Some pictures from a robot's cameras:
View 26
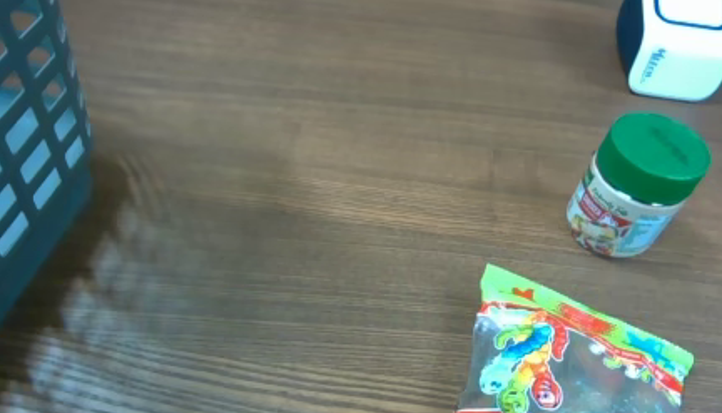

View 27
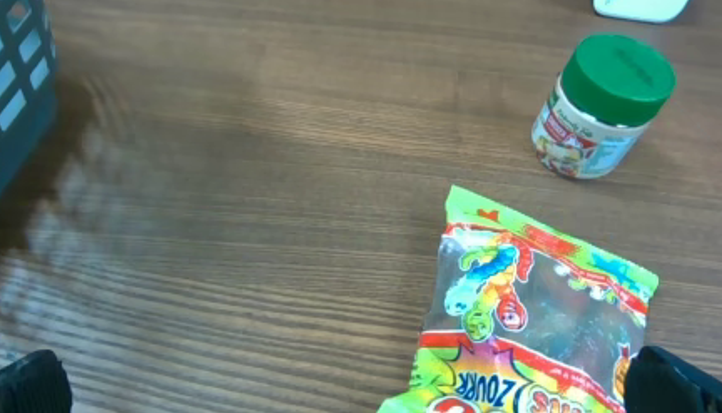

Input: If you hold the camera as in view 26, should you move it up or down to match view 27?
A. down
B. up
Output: A
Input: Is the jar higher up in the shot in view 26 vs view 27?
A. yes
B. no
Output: B
